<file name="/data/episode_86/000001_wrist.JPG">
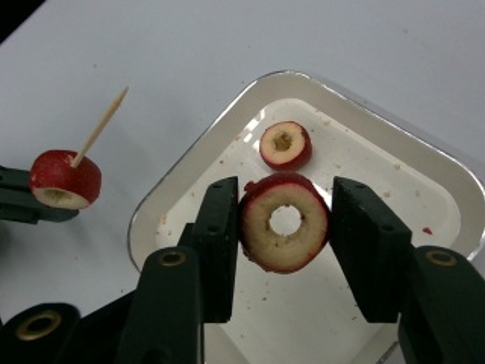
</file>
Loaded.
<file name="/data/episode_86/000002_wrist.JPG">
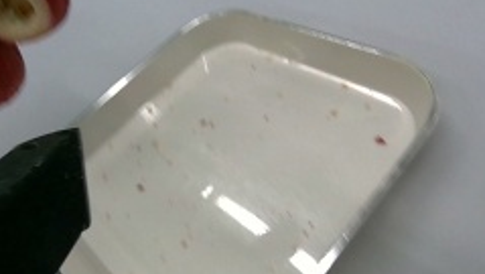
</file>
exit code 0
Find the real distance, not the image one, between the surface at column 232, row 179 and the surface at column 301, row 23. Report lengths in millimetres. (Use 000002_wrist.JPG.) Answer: 107 mm
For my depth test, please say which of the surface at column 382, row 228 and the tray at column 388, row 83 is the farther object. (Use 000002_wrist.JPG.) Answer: the tray at column 388, row 83
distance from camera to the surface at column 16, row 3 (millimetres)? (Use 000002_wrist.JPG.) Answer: 137 mm
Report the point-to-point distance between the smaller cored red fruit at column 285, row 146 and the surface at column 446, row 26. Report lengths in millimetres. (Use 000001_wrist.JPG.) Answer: 122 mm
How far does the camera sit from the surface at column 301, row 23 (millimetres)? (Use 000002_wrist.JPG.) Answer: 247 mm
